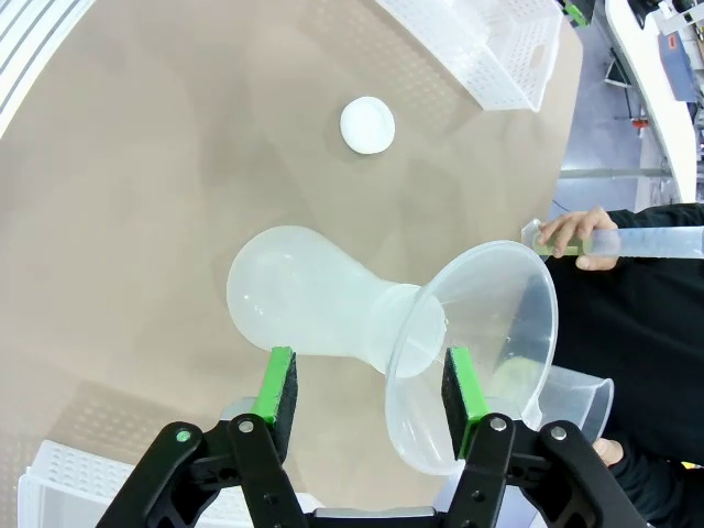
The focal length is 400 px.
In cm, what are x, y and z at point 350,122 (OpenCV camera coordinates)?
(-0.4, -13.3, 34.4)

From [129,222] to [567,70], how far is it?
2.289ft

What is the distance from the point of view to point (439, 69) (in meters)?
0.404

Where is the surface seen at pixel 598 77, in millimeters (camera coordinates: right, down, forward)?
(2006, -1575, 2563)

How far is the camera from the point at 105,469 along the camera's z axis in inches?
9.37

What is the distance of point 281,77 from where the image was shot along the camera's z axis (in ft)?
1.020

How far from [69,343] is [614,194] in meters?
3.406

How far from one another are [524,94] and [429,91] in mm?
104

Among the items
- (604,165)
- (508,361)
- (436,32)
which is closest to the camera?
(508,361)

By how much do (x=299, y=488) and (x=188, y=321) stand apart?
20.6cm

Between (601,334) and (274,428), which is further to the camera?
(601,334)

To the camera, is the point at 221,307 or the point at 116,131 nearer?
the point at 116,131

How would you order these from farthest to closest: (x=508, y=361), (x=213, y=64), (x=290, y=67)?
(x=290, y=67)
(x=213, y=64)
(x=508, y=361)

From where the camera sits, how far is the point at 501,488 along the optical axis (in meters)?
0.077

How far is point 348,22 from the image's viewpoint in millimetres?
339

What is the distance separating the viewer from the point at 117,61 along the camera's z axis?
0.776 ft

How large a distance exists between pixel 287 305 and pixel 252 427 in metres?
0.236

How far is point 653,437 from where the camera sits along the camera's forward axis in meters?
0.428

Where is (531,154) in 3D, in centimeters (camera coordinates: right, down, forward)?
(25.2, -16.3, 51.1)

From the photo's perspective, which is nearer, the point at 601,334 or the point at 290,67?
the point at 290,67

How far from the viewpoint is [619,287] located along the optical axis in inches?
20.14

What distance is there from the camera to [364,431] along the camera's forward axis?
0.392m

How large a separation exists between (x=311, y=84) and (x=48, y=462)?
0.376 metres
